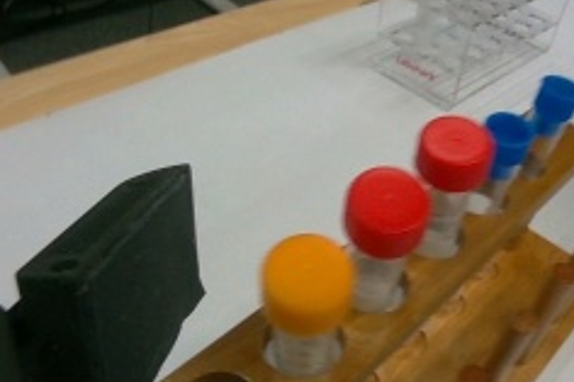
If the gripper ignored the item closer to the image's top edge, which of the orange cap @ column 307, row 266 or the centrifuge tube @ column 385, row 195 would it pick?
the orange cap
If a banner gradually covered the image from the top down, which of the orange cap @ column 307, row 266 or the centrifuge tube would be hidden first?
the centrifuge tube
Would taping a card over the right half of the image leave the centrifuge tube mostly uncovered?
no
